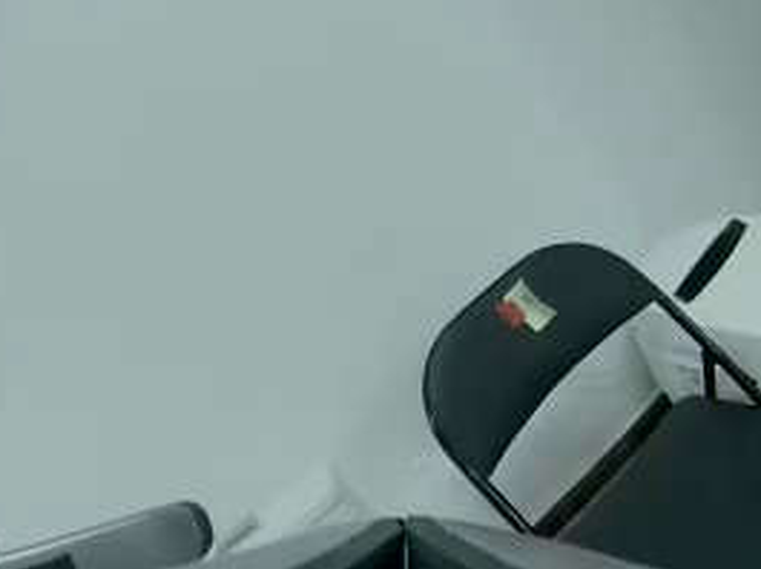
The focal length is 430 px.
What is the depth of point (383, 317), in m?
0.968
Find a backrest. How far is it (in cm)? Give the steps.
Pixel: (552, 306)
Edges: (476, 295), (559, 379)
Apparent span = √((559 - 476)² + (379 - 295)²) = 118 px
Real span ≈ 18.6 cm
Depth = focal length · real span / apparent span = 430 · 18.6 / 118 = 67.8 cm
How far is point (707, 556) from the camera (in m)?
0.472
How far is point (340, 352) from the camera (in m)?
0.947
